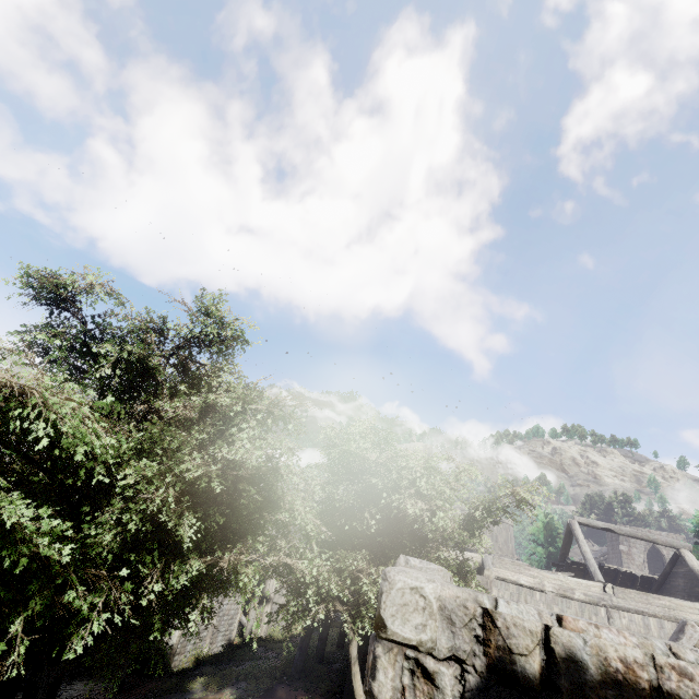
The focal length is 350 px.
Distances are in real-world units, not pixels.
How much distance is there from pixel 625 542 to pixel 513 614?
49164 mm

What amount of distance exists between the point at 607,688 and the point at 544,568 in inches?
1388

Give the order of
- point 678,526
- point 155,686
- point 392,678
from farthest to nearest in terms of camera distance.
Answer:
1. point 678,526
2. point 155,686
3. point 392,678

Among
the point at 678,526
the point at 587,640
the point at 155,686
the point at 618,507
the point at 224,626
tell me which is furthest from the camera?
the point at 678,526

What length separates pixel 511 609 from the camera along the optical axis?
2.52 m

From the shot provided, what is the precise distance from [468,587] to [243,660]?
1213 cm

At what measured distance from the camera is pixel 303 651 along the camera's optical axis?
14.6m

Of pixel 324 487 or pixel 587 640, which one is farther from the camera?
pixel 324 487

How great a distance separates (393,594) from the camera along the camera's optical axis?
2705 millimetres

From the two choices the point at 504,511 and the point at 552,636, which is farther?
the point at 504,511

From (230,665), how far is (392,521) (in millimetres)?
11585

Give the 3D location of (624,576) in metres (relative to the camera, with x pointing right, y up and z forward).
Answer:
(15.94, -13.15, 20.28)

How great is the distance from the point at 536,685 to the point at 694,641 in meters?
6.36

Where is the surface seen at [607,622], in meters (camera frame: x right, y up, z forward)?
(10.45, -11.02, 14.13)

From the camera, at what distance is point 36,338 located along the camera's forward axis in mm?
5566

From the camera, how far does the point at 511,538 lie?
30.8m

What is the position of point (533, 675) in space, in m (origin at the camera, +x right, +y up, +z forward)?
(1.21, -2.15, 2.30)

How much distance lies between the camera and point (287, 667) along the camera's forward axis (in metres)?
14.8

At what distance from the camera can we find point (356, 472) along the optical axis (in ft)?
35.0

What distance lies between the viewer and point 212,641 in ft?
61.3

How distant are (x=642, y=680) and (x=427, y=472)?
934cm

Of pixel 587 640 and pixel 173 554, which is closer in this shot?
pixel 587 640

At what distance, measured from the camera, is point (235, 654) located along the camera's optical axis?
17156 millimetres
